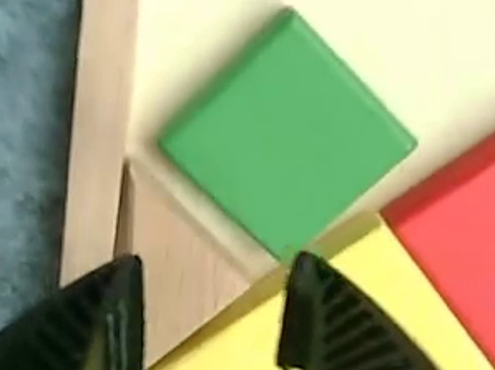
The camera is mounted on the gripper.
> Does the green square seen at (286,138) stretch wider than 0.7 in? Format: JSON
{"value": true}
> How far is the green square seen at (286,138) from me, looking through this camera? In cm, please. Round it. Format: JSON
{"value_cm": 14}
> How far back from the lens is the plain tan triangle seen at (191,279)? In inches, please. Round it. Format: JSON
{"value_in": 6}
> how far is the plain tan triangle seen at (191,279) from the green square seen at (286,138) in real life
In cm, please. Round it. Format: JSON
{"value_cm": 4}
